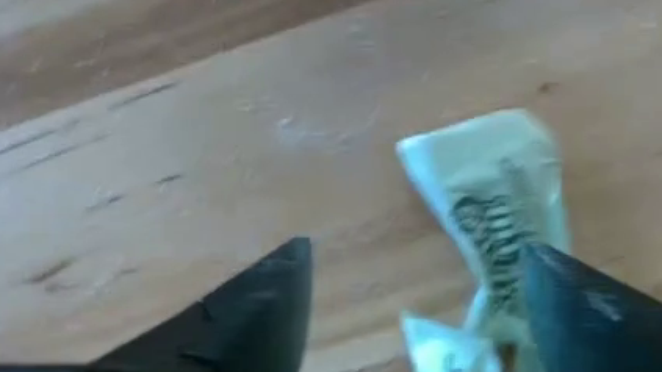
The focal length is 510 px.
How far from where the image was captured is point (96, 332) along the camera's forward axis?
14.0 centimetres

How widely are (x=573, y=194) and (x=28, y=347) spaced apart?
0.485ft

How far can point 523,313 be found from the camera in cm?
12.0

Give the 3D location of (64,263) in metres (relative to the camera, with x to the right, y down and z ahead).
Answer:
(-0.067, 0.020, 0.135)

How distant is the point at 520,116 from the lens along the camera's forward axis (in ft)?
0.367

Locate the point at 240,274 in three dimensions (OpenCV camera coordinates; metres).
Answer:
(-0.015, 0.015, 0.088)

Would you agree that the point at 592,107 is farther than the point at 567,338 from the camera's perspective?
Yes

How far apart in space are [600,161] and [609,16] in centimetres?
3.4

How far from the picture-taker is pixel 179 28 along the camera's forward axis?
0.117 metres

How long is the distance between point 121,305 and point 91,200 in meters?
0.029

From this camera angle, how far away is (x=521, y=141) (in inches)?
4.35

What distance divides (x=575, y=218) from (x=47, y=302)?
0.137 metres

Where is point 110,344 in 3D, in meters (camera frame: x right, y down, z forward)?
(-0.058, 0.042, 0.141)

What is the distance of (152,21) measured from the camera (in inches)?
4.60

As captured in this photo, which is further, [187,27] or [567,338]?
[187,27]

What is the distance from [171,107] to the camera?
0.400 ft

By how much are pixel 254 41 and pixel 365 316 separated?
74 mm

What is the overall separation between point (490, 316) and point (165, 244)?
0.271ft

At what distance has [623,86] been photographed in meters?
0.111

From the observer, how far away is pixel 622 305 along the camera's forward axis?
7.2 cm

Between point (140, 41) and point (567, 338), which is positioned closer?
point (567, 338)
